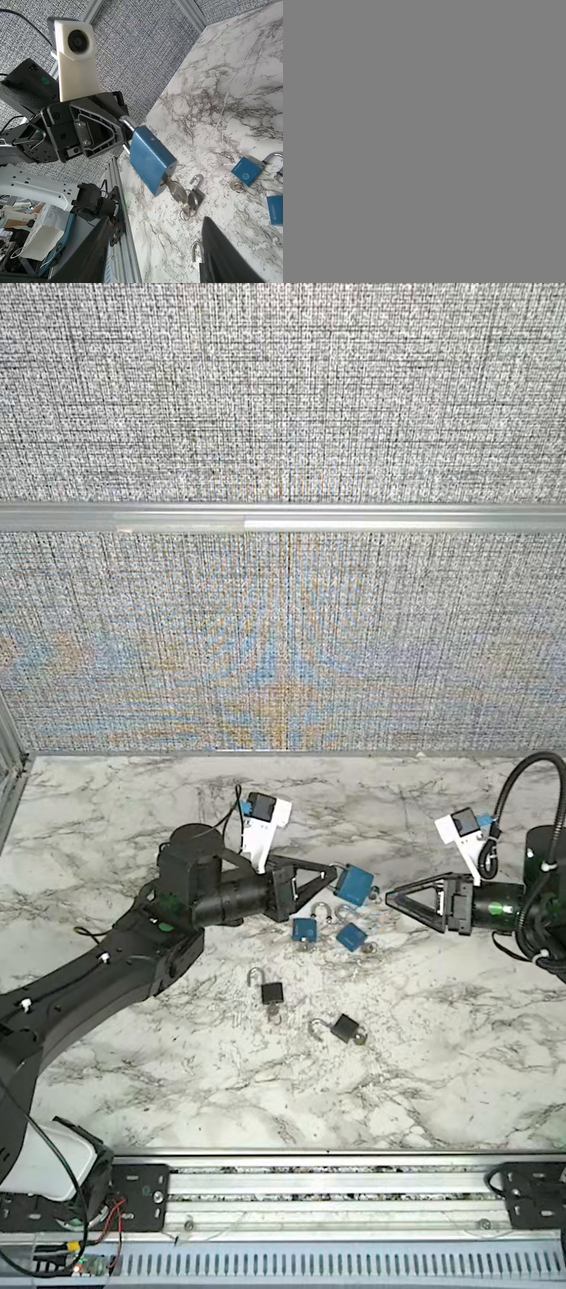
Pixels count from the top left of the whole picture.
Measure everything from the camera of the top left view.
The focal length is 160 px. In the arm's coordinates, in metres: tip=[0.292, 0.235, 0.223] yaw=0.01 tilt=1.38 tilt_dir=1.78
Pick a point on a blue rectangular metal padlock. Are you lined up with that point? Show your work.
Blue rectangular metal padlock: at (150, 159)
Going straight down, the gripper lands at: (279, 272)
Gap right in the image ≈ 0.004 m
Gap up in the image ≈ 0.039 m
Image right, in the arm's axes = (cos(yaw), sin(yaw)) = (cos(0.01), sin(0.01)) = (1.000, 0.010)
Image up, in the arm's axes = (-sin(yaw), cos(yaw)) = (-0.010, 1.000)
Move = gap right × image right + gap up × image up = 0.004 × (1.000, 0.010) + 0.039 × (-0.010, 1.000) = (0.004, 0.039) m
Target = tip + move = (0.292, 0.235) + (0.004, 0.039) = (0.296, 0.274) m
Distance to move = √(0.004² + 0.039²) = 0.039 m
Lined up (within 0.02 m)? 0.039 ≥ 0.02, so no
